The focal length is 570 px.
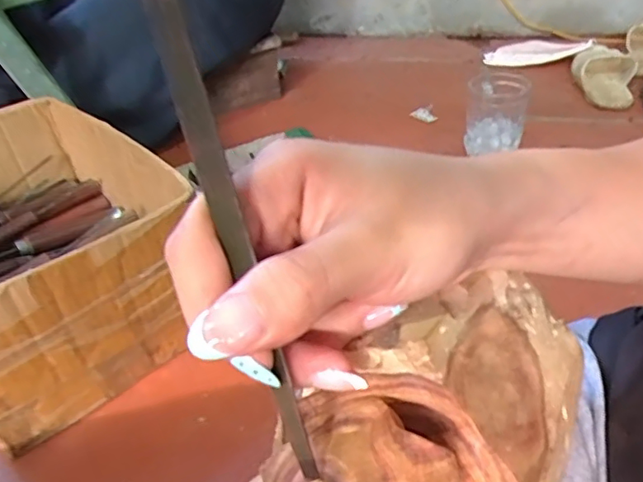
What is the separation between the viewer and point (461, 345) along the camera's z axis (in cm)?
18.8

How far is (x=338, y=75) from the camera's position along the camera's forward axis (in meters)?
1.108

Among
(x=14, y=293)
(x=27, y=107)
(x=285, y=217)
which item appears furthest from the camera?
(x=27, y=107)

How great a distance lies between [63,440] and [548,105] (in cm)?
87.8

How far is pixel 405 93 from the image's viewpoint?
100.9cm

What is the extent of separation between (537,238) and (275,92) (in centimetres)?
85.0

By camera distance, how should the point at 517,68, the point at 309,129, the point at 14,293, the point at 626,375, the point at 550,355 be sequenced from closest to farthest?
the point at 550,355 → the point at 626,375 → the point at 14,293 → the point at 309,129 → the point at 517,68

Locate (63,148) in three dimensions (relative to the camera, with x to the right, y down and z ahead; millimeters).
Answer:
(-309, -110, 696)

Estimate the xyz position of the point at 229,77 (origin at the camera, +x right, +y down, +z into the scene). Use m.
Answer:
(-0.149, -0.265, 0.945)

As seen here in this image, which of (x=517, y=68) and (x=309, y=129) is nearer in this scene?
(x=309, y=129)

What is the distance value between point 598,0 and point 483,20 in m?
0.233

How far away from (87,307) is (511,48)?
1005 millimetres

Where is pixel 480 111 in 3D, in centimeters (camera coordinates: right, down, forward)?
(21.4, -17.4, 76.4)

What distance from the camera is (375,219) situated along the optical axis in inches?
6.64

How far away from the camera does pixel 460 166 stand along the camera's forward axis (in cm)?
19.7

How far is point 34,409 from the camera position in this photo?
45.9 cm

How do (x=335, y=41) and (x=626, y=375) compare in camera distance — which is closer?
(x=626, y=375)

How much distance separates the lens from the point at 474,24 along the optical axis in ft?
4.174

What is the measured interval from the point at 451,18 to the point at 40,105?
0.923m

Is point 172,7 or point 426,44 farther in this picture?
point 426,44

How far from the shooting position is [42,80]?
69.4 centimetres

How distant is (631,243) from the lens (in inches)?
9.64

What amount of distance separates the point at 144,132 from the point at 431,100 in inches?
18.68
